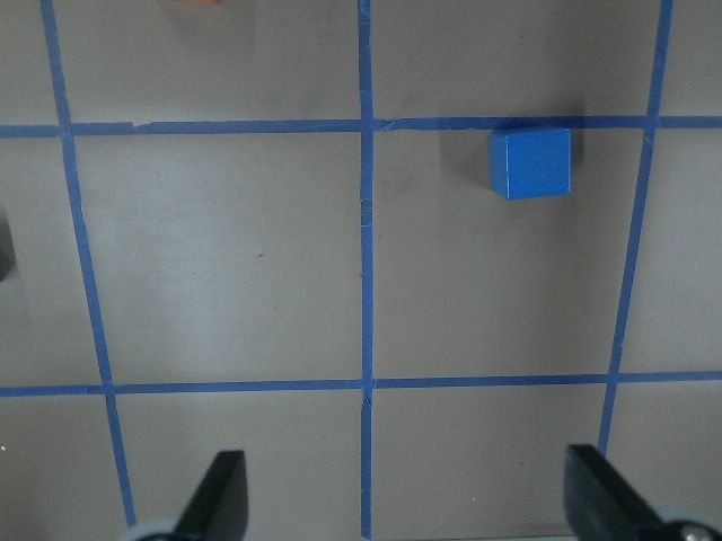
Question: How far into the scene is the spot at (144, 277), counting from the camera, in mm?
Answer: About 464 mm

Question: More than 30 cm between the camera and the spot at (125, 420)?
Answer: Yes

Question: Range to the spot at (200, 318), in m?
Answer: About 0.476 m

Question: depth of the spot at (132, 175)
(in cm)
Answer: About 43.7 cm

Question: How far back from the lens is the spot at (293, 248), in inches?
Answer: About 18.1 in

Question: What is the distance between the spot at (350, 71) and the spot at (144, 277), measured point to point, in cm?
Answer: About 25.0 cm

